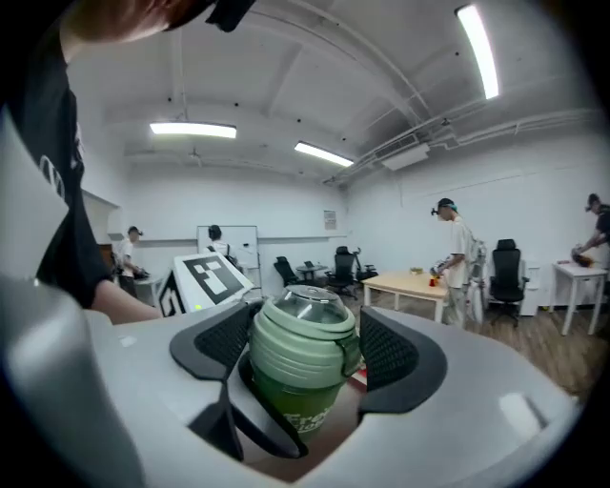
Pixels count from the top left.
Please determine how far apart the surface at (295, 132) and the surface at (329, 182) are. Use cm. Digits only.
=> 194.3
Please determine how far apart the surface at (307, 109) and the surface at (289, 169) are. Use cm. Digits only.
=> 157.7
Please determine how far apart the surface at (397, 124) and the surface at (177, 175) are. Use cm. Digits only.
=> 470.6
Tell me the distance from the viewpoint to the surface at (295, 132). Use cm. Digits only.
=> 245.4
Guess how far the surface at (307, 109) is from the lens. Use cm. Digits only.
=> 193.6
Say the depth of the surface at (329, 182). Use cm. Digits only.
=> 412.0
